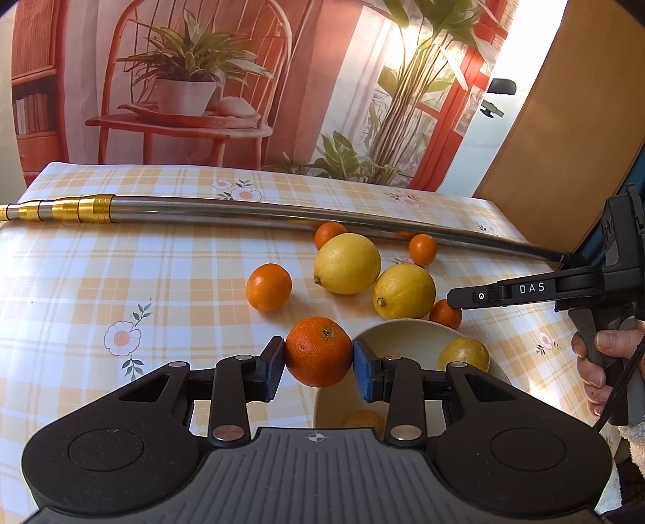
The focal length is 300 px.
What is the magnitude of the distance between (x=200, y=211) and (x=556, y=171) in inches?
29.02

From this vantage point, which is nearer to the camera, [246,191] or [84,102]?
[246,191]

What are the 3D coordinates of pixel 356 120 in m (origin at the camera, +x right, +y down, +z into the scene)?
(0.094, -0.364, 0.655)

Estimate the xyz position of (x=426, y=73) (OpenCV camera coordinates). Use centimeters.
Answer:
(25.9, -47.0, 56.7)

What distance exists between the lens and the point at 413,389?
81mm

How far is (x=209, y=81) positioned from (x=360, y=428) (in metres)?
0.69

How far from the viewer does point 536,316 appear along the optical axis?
0.36m

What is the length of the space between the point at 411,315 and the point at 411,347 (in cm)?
2.9

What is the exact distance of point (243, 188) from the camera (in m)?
0.37

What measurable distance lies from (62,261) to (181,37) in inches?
20.49

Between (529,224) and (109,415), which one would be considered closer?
(109,415)

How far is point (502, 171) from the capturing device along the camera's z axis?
604mm

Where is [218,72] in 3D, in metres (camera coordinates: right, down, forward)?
(-0.208, -0.424, 0.514)

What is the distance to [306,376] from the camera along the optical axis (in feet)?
0.46

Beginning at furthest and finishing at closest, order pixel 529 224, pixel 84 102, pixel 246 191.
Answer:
pixel 529 224
pixel 84 102
pixel 246 191

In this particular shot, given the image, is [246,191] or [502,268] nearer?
[246,191]

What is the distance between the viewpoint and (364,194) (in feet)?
1.48

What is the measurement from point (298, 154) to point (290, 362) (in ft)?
2.16

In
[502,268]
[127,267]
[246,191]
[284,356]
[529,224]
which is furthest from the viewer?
[529,224]

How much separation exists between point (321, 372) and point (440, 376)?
0.199 feet

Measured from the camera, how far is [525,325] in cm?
33.4

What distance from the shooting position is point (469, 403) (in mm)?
67

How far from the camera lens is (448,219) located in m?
0.48
